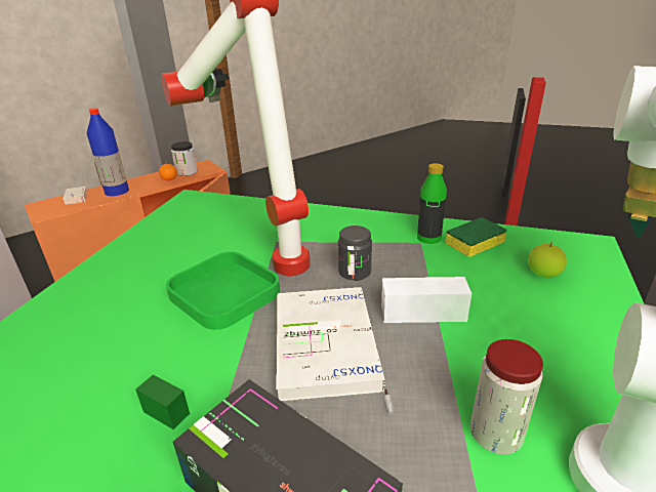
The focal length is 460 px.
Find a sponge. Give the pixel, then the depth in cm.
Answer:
(476, 237), 99.6 cm

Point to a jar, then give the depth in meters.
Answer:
(505,396), 0.531 meters

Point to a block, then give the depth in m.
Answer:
[163,401], 0.617 m

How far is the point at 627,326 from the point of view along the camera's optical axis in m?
0.478

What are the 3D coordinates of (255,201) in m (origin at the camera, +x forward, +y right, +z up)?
(1.263, -0.199, 0.123)

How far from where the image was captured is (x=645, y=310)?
44.6 cm

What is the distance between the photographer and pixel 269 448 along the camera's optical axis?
1.686 feet

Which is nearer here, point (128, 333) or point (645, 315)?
point (645, 315)

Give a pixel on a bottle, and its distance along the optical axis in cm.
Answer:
[432,206], 99.4 cm

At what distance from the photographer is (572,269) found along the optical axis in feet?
3.083

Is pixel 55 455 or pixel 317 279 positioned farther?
pixel 317 279

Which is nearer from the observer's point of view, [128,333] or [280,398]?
[280,398]

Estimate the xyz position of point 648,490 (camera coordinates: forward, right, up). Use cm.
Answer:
(49.9, 34.8, -26.5)

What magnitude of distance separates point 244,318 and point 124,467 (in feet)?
1.019

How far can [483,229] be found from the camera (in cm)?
102.6

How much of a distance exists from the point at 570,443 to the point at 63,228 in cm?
162.8

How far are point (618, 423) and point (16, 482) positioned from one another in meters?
0.716

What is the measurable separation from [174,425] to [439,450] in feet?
1.173

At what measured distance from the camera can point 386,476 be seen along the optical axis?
48.2 centimetres

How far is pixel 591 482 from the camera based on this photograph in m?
0.518

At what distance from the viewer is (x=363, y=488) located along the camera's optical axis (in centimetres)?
47.1
